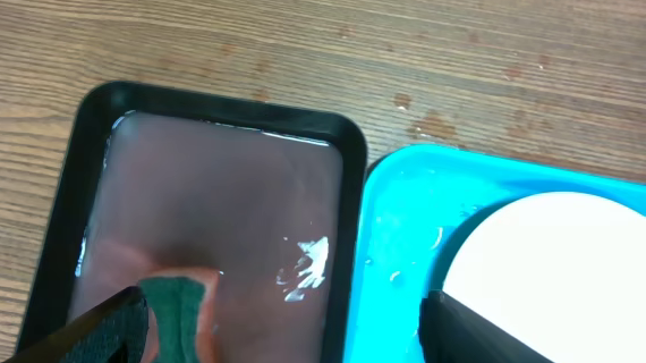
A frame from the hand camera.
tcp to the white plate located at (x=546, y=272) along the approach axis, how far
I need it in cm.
13.0 centimeters

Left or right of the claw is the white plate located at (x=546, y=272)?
Right

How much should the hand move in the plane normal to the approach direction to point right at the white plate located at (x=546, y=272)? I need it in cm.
Right: 18.5 centimeters, then down: 10.1 centimeters

